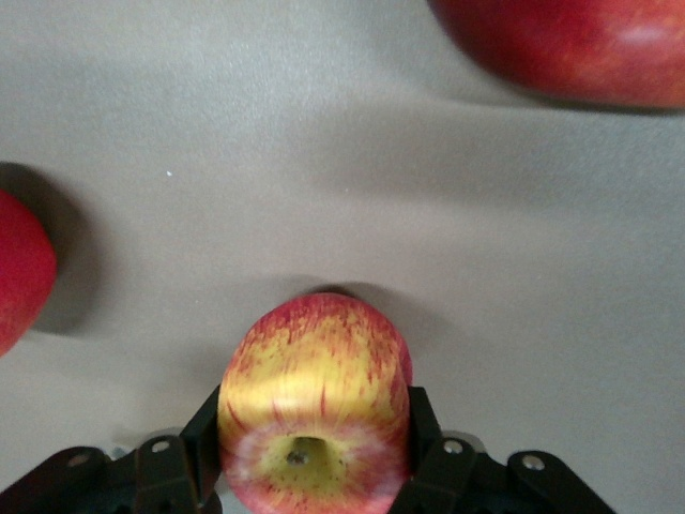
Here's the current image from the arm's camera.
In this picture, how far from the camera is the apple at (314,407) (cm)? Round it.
11 centimeters
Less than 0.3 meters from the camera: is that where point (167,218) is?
yep
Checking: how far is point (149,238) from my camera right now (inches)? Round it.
7 inches
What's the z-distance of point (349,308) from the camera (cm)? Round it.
14 centimeters
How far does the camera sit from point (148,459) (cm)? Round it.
11 centimeters
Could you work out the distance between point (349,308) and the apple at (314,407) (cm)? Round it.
4 centimeters
